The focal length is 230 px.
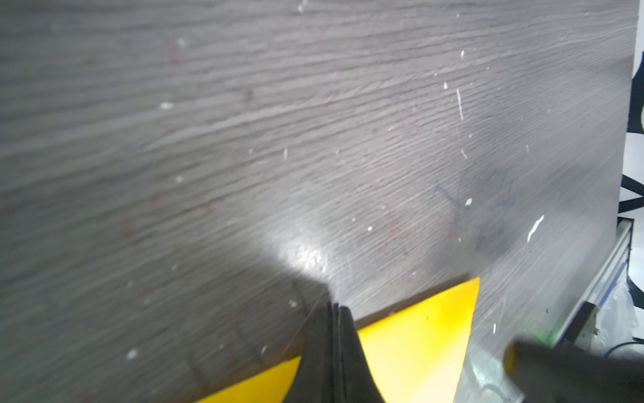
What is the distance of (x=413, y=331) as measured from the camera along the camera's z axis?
0.414 ft

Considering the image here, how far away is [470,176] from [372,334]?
0.344 ft

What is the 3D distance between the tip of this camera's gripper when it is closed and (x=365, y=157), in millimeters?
68

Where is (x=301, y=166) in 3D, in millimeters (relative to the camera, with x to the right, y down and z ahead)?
(-10, -10, 85)

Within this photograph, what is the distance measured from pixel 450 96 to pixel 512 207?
0.108 metres

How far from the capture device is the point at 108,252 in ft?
0.199

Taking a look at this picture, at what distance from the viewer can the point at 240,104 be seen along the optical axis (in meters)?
0.072

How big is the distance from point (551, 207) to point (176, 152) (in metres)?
0.296

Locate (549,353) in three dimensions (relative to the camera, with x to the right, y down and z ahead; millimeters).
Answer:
(82, 56, 84)

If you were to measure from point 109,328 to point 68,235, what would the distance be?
0.026 metres

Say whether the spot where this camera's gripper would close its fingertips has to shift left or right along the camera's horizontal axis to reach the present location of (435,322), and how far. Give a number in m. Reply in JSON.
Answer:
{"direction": "right", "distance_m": 0.065}

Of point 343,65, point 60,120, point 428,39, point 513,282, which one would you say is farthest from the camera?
point 513,282

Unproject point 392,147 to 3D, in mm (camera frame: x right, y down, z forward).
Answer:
(31, -20, 106)

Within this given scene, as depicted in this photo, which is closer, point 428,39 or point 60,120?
point 60,120

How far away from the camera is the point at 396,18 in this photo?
0.322 feet

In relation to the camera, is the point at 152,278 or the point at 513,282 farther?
the point at 513,282

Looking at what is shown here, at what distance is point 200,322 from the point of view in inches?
2.90

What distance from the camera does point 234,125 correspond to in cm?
7.2

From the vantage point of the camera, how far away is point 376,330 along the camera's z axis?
112 mm

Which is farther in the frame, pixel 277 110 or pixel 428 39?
pixel 428 39

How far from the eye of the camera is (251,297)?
3.20 inches

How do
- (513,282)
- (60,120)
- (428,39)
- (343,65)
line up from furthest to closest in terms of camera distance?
(513,282) → (428,39) → (343,65) → (60,120)

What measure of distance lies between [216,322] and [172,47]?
0.080 m

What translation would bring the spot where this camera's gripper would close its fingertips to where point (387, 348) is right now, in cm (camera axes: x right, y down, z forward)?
(3.1, 2.4, 2.1)

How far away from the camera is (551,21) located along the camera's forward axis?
17.0 cm

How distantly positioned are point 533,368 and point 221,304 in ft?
0.368

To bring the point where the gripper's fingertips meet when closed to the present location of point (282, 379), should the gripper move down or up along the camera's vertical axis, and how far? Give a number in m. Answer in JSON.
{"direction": "down", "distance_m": 0.019}
